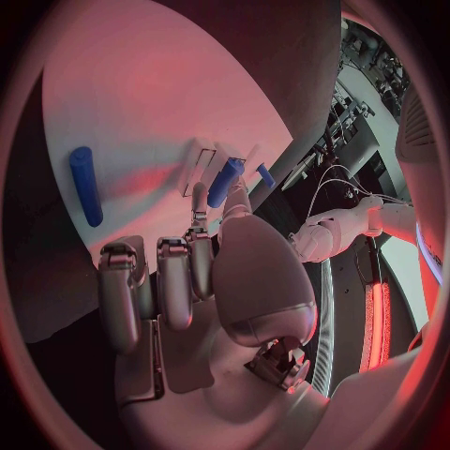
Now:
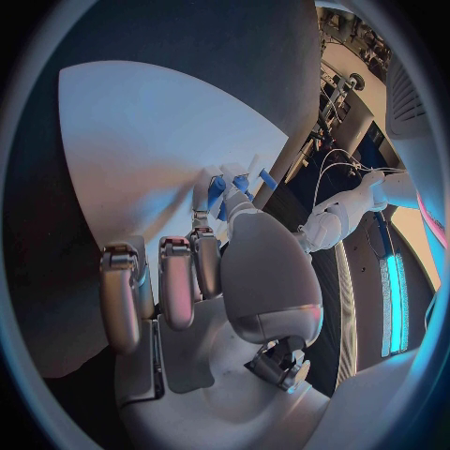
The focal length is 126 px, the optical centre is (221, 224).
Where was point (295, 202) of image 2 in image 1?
[289, 211]
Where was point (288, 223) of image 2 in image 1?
[280, 230]
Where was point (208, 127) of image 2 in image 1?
[207, 91]
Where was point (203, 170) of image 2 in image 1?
[194, 140]
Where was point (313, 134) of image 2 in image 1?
[317, 147]
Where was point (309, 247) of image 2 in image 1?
[298, 256]
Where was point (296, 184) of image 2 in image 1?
[292, 194]
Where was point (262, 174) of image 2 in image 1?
[260, 169]
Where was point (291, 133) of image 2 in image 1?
[296, 136]
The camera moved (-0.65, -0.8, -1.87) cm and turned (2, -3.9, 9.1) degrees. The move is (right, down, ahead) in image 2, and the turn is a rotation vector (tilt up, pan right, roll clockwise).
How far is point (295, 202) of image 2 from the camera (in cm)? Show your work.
In image 1: (289, 211)
Lens distortion: too large to triangulate
Depth by eye ≈ 227.2 cm
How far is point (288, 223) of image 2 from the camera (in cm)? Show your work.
In image 1: (280, 230)
Lens distortion: too large to triangulate
Depth by eye ≈ 173.5 cm
